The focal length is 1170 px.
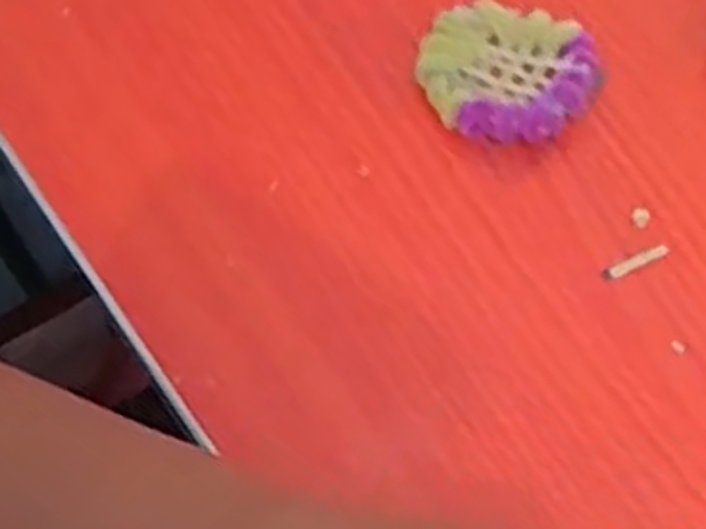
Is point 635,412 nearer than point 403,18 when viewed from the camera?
Yes

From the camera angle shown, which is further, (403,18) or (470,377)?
(403,18)

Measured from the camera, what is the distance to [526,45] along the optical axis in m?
0.404

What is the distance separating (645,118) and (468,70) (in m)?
0.062

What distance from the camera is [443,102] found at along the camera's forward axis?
393mm

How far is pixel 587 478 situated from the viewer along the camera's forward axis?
1.116 feet

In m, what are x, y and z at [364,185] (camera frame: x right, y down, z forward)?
(0.003, -0.026, 0.388)

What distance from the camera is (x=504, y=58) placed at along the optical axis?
0.405 meters

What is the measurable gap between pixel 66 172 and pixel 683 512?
223 millimetres

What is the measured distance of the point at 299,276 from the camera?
0.374 metres

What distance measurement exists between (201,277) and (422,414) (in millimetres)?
84

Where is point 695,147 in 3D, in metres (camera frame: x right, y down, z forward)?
(0.113, -0.038, 0.401)

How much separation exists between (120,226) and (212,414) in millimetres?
75

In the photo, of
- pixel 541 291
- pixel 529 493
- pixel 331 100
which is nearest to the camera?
pixel 529 493

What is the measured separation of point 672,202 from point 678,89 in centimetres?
4.7

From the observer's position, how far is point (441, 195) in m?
0.387

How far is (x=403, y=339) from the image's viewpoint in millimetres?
361

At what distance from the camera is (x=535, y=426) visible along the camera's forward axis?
346 millimetres

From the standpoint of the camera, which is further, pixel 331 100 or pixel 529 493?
pixel 331 100

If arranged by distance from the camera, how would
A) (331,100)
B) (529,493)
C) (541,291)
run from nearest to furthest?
1. (529,493)
2. (541,291)
3. (331,100)

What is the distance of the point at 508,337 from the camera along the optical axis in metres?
0.362

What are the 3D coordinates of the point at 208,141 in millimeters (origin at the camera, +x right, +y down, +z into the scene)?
(-49, -42, 399)
